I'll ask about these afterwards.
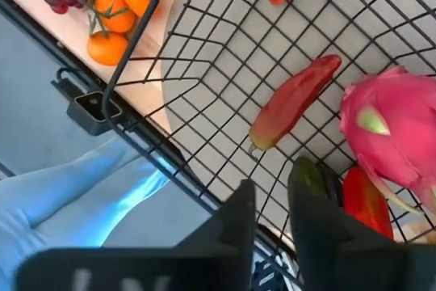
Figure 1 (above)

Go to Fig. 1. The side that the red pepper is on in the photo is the right.
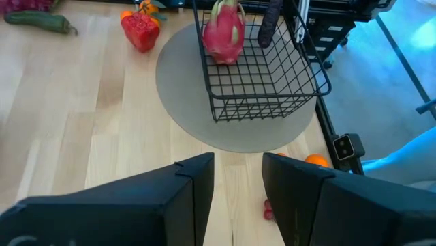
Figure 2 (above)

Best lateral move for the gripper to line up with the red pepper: left.
